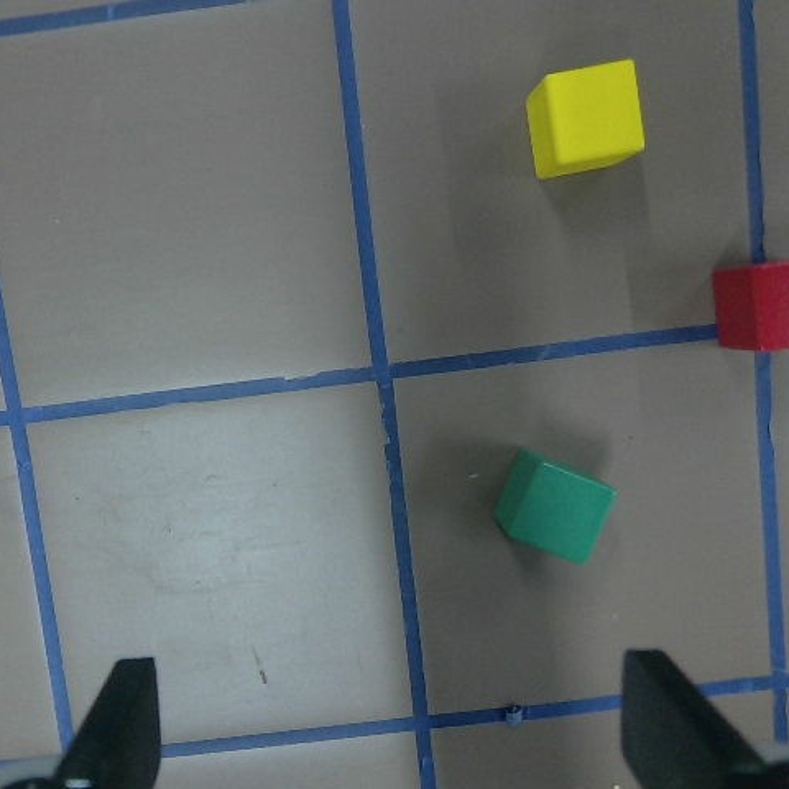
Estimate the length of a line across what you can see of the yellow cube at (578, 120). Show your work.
Real size ≈ 6.2 cm
Edges: (530, 129), (639, 109)
Size in pixels = √((639 − 530)² + (129 − 109)²) = 111 px
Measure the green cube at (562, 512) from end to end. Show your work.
Real size ≈ 6.2 cm
Edges: (505, 487), (601, 529)
Size in pixels = √((601 − 505)² + (529 − 487)²) = 105 px
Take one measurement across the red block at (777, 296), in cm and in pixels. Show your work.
Real size ≈ 5.0 cm
Edges: (773, 261), (783, 348)
Size in pixels = √((783 − 773)² + (348 − 261)²) = 88 px
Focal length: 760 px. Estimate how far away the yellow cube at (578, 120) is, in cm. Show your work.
Distance from the camera = focal length × real size ÷ size in pixels = 760 × 6.2 ÷ 111 = 42.5 cm
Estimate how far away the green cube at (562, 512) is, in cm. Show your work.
Distance from the camera = focal length × real size ÷ size in pixels = 760 × 6.2 ÷ 105 = 44.9 cm
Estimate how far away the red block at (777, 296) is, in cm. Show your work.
Distance from the camera = focal length × real size ÷ size in pixels = 760 × 5.0 ÷ 88 = 43.2 cm
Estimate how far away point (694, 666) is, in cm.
51.0
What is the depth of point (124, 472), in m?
0.500
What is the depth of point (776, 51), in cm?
46.6
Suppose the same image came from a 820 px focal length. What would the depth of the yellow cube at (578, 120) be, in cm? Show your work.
Distance from the camera = focal length × real size ÷ size in pixels = 820 × 6.2 ÷ 111 = 45.8 cm
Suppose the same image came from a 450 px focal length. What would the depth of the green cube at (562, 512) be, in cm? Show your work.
Distance from the camera = focal length × real size ÷ size in pixels = 450 × 6.2 ÷ 105 = 26.6 cm
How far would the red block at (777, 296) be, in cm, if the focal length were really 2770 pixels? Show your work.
Distance from the camera = focal length × real size ÷ size in pixels = 2770 × 5.0 ÷ 88 = 157.4 cm
